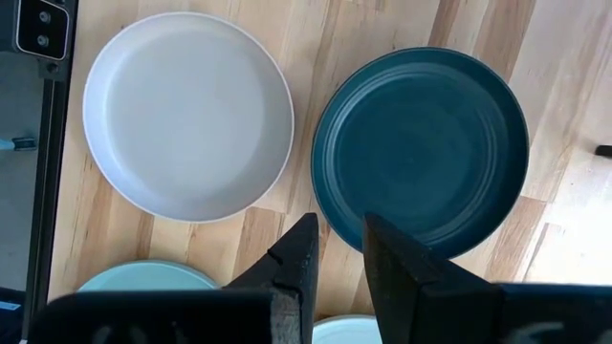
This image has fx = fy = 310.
Input: With pixel columns counted from the left edge, is the smooth matte top plate at (x=422, y=147)'s column minus the centre column negative or positive?
Output: positive
Input: If the image centre were the origin and the x-axis pointed right, would the smooth matte top plate at (x=422, y=147)'s x value be negative or positive?
Output: positive
